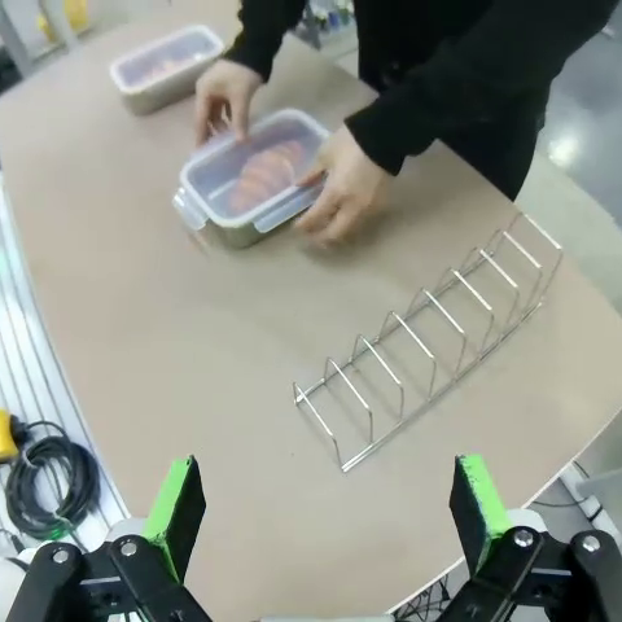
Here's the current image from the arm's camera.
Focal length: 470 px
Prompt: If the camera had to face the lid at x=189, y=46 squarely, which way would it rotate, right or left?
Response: left

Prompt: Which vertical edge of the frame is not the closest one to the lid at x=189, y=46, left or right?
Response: right

